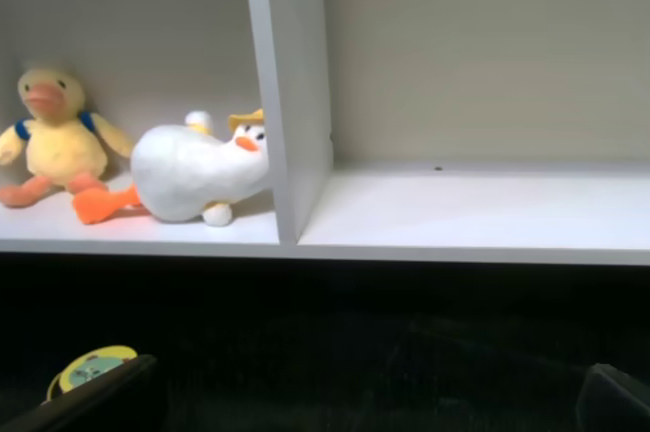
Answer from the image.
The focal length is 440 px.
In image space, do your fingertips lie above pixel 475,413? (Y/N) Y
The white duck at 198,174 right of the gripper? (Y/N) N
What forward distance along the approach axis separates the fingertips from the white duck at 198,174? About 24.0 cm
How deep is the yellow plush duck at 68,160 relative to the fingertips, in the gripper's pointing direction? About 30.8 cm
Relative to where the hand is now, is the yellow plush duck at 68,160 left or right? Left
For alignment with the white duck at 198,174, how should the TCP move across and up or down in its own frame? 13.8 cm to the left / 4.4 cm down
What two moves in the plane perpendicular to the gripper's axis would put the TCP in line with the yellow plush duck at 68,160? 28.8 cm to the left / 5.7 cm down
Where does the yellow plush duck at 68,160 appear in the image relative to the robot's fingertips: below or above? Above
